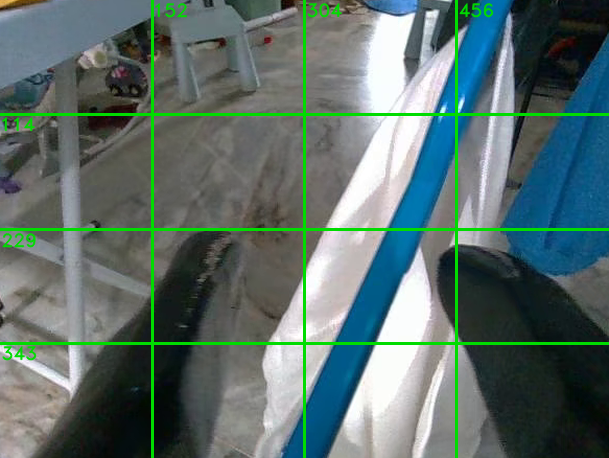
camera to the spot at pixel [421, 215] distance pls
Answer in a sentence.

The spot at pixel [421, 215] appears at a camera distance of 0.115m.

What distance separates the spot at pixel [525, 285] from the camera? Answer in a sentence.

In camera coordinates, the spot at pixel [525, 285] has a depth of 0.074m.

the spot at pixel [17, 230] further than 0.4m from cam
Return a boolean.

true

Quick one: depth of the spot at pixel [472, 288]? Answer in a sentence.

The range from the camera to the spot at pixel [472, 288] is 0.087m.

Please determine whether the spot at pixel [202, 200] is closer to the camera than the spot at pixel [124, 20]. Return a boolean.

false

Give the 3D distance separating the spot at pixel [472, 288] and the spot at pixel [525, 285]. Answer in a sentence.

Taking depth into account, the spot at pixel [472, 288] and the spot at pixel [525, 285] are 0.015m apart.

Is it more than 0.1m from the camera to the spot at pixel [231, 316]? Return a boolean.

false

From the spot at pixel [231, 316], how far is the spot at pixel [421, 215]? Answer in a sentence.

The Euclidean distance from the spot at pixel [231, 316] to the spot at pixel [421, 215] measures 0.059m.

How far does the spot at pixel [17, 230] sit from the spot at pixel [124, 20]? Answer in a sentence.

In the real scene, the spot at pixel [124, 20] and the spot at pixel [17, 230] are separated by 0.402m, point to point.

